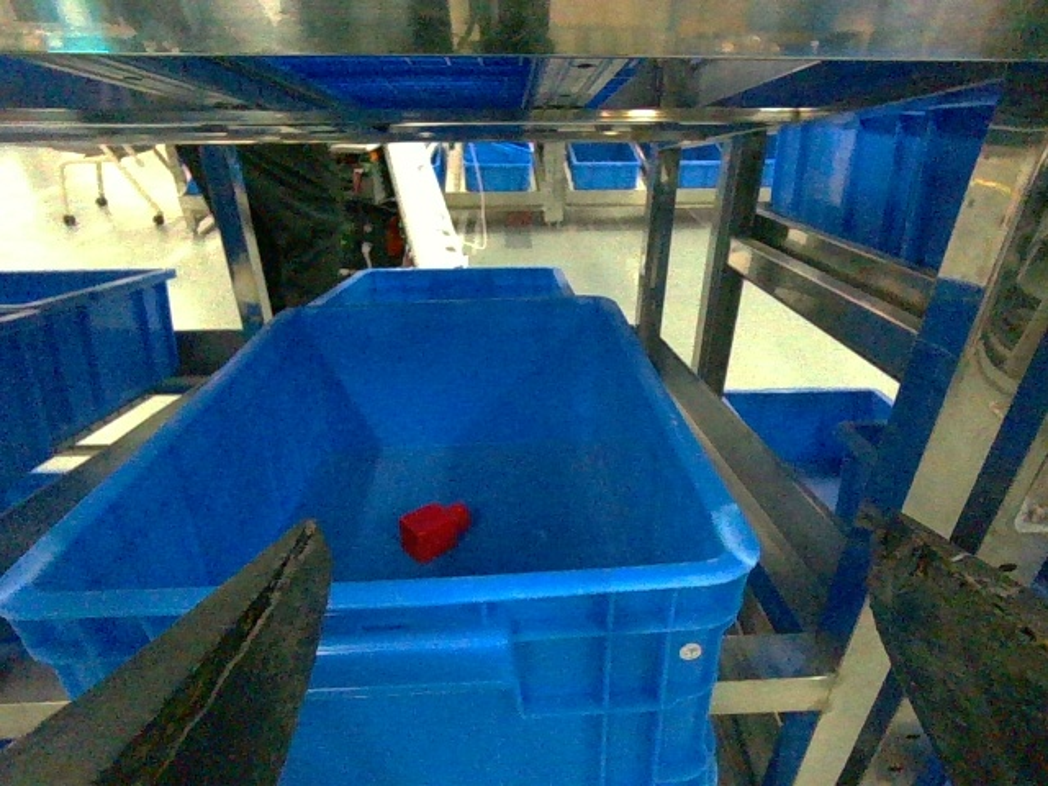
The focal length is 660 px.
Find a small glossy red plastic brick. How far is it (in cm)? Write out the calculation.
Position in the image: (431, 531)
Endpoints: (402, 546), (469, 512)
Span in the image = √((469 - 402)² + (546 - 512)²) = 75 px
True span ≈ 6.5 cm
Depth = focal length · true span / span in the image = 660 · 6.5 / 75 = 57.2 cm
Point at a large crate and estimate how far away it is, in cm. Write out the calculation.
Position in the image: (544, 655)
Endpoints: (41, 541), (754, 541)
Span in the image = 754 - 41 = 713 px
True span ≈ 32.8 cm
Depth = focal length · true span / span in the image = 660 · 32.8 / 713 = 30.4 cm
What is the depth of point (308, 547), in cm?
9.1
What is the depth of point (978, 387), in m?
0.332
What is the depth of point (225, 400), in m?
0.475
